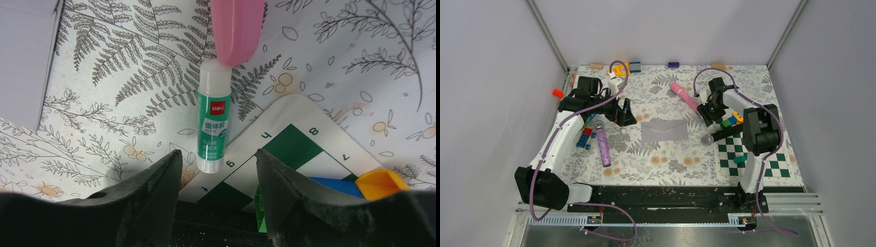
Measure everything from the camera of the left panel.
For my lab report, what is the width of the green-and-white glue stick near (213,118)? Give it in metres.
About 0.018 m.
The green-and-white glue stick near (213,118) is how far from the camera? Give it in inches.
The green-and-white glue stick near (213,118) sits about 5.2 in away.
